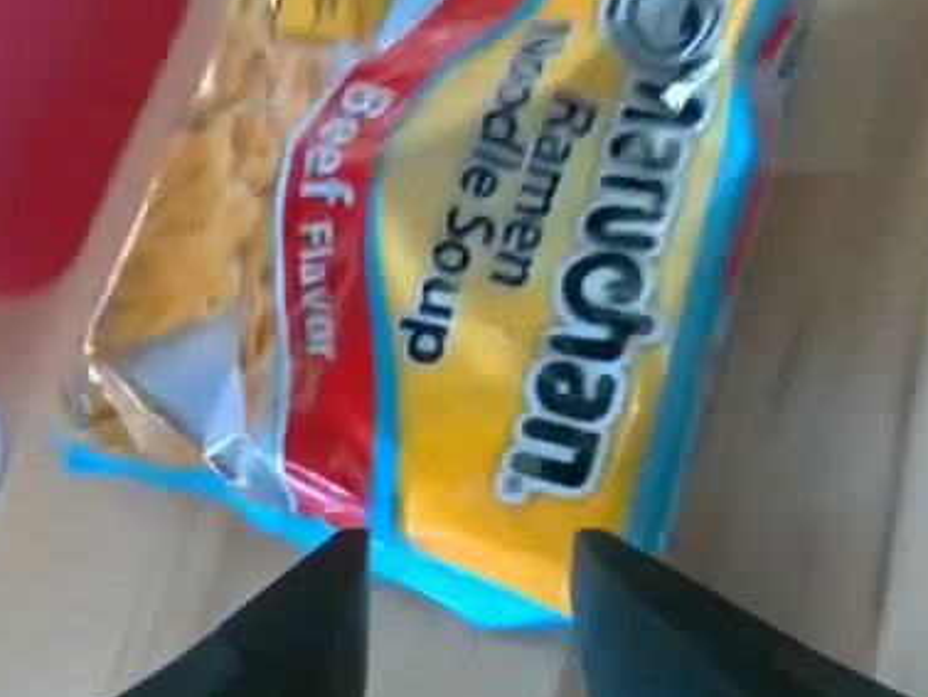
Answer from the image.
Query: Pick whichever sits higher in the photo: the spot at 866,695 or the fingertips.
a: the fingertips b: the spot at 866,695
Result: a
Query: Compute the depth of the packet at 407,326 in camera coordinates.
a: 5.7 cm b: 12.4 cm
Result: b
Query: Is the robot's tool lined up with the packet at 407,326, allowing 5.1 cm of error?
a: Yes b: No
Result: a
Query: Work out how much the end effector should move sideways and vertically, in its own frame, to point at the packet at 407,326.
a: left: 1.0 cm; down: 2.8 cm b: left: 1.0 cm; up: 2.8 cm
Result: b
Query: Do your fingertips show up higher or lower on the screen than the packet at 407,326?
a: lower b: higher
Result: a
